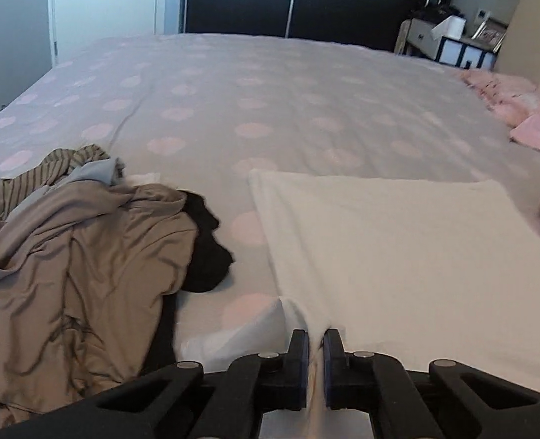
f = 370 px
Depth reading at pixel x=54, y=82?
96.4 cm.
Depth reading at the dotted bed at x=267, y=82?
98.7 cm.
Depth reading at pixel x=239, y=127?
75.3 cm.
Depth reading at pixel x=175, y=88?
90.7 cm.
Depth reading at pixel x=211, y=70?
103.7 cm.
Depth reading at pixel x=414, y=126?
87.5 cm.
